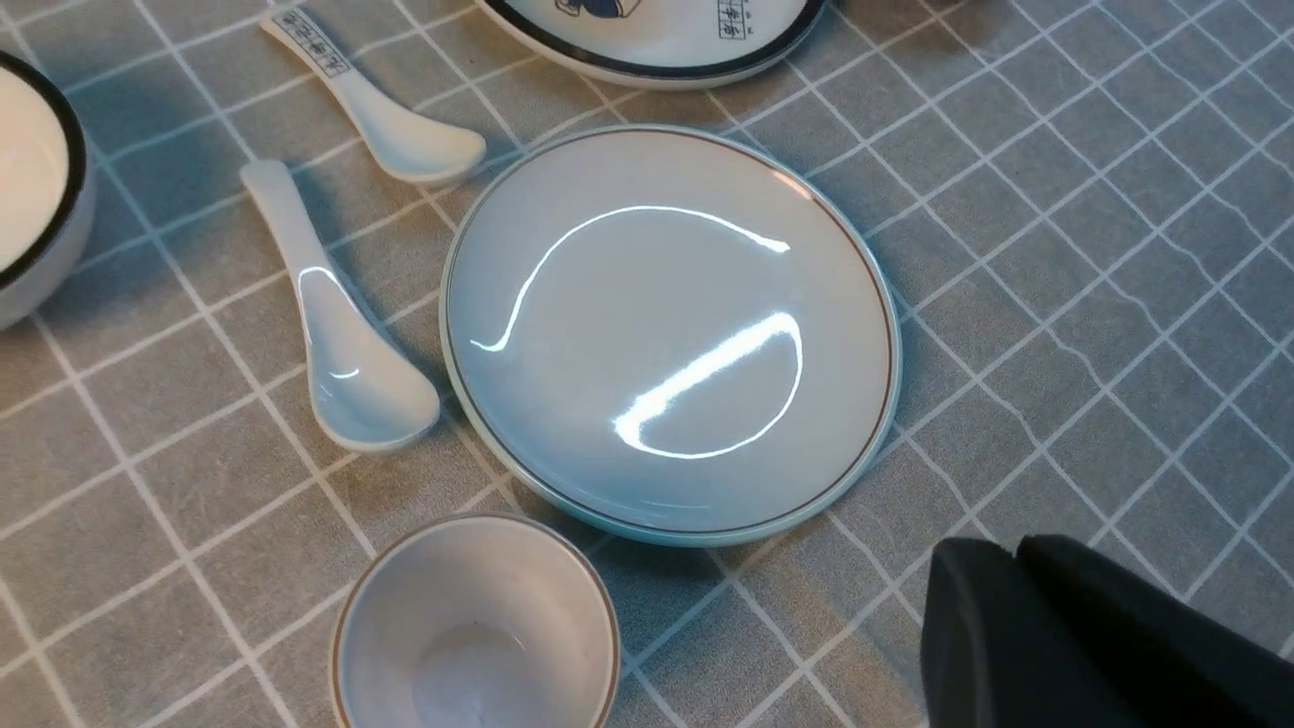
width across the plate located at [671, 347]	0.181 m
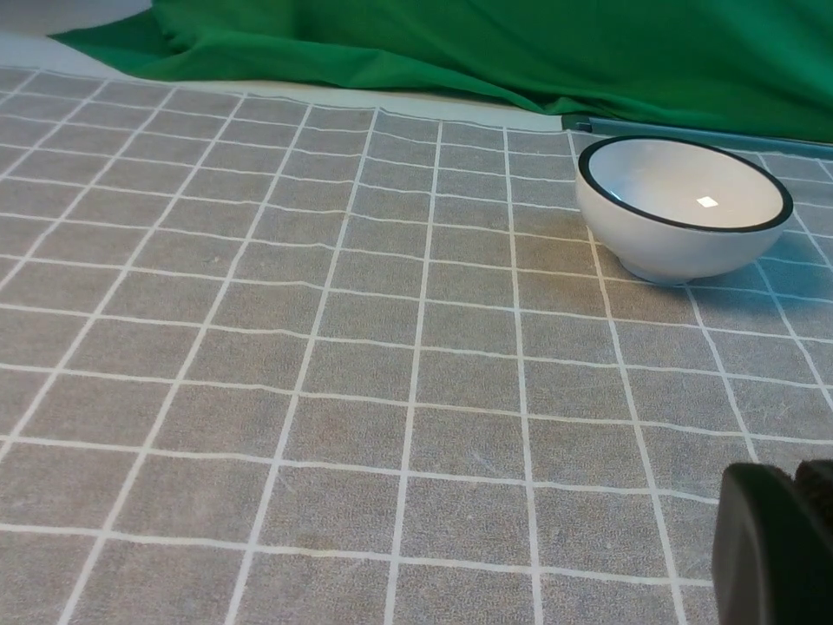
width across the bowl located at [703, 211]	0.103 m
